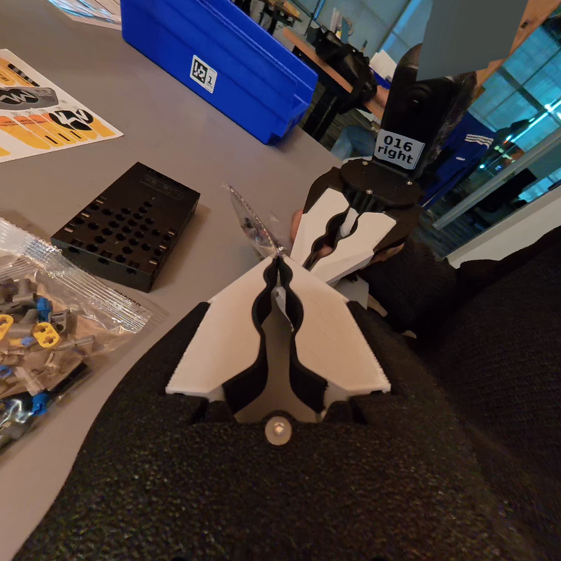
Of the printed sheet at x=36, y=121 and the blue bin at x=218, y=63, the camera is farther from the blue bin.
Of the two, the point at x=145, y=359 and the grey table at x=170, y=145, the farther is the grey table at x=170, y=145.
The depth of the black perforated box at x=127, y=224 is 16.5 cm.
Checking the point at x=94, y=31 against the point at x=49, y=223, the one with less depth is the point at x=49, y=223.
